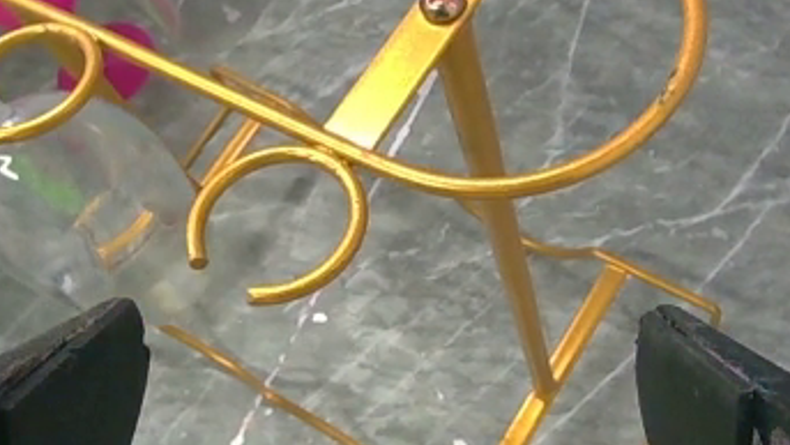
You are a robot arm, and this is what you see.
**Question:** How far must the jaws travel forward to reach the level of the rack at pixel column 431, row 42 (millimetres)?
**Answer:** 62 mm

**Question:** Looking at the image, how far left or right of the fingertips is the rack (millimetres)?
**Answer:** right by 4 mm

